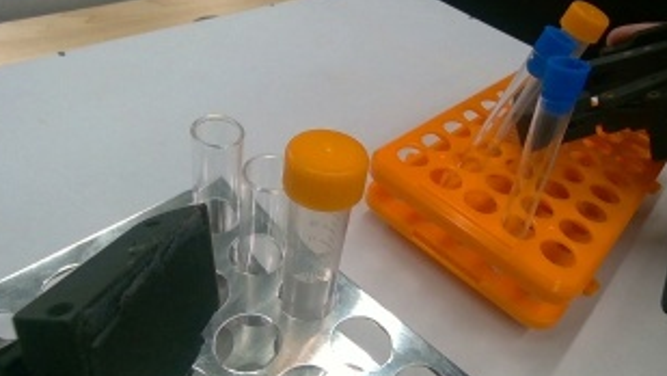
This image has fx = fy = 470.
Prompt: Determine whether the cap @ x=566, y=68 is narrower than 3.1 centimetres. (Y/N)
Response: Y.

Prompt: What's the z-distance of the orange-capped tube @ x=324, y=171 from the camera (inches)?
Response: 4.3 inches, roughly.

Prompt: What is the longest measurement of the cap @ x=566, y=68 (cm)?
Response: It comes to about 2.1 centimetres.

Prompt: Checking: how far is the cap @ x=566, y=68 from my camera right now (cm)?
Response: Looks like 18.3 centimetres.

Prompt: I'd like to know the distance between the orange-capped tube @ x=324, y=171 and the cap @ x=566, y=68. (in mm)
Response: 121 millimetres or so.

